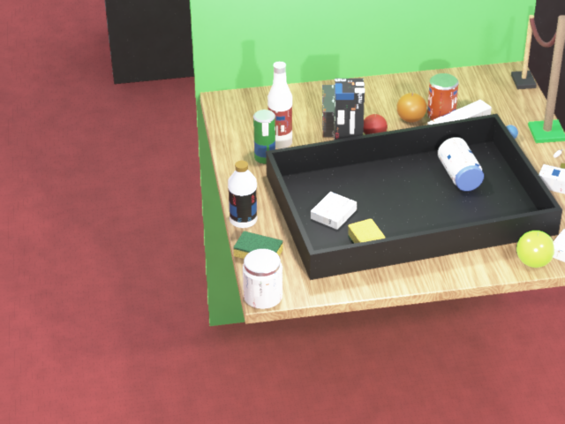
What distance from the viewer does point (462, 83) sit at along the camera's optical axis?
358.9 centimetres

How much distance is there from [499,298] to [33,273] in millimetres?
1496

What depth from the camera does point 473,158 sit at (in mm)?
3207

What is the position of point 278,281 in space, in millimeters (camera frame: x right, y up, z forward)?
(-9, -150, 2874)

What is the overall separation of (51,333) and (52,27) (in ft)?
5.96

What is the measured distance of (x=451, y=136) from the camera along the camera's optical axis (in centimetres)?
334.0

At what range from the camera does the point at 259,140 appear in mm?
3268

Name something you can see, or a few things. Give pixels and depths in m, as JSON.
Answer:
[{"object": "box", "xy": [334, 210], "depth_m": 3.128}]

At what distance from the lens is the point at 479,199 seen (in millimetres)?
3195

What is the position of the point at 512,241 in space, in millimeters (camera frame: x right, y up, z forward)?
(530, -68, 3068)

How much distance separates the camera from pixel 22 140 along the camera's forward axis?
16.009 feet

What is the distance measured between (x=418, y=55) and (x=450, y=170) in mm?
513

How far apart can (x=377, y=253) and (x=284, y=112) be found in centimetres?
50.8

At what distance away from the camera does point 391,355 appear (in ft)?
13.13

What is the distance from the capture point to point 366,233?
3043mm

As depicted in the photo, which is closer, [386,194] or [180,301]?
[386,194]

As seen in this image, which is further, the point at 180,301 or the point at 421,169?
the point at 180,301
